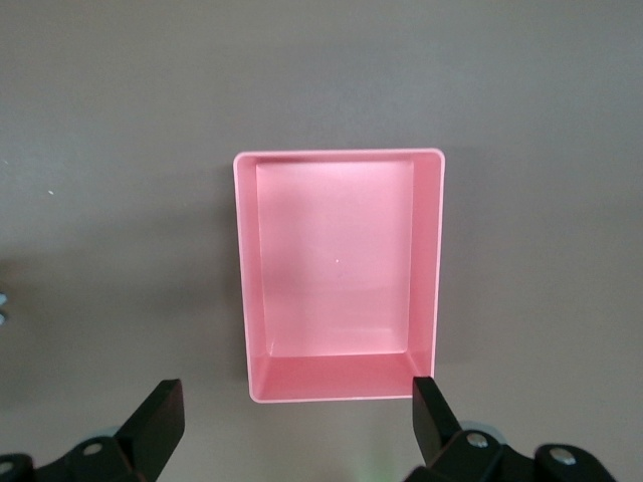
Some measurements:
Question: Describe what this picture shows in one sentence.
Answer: A pink rectangular bin sits on a plain grey surface, with two black gripper fingers reaching in from the bottom of the view.

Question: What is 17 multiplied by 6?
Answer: 102

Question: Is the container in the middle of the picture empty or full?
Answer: Empty

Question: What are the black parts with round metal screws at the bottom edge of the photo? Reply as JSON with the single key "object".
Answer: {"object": "gripper fingers"}

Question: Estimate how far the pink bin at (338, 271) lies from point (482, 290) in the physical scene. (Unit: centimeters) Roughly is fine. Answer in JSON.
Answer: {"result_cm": 22}

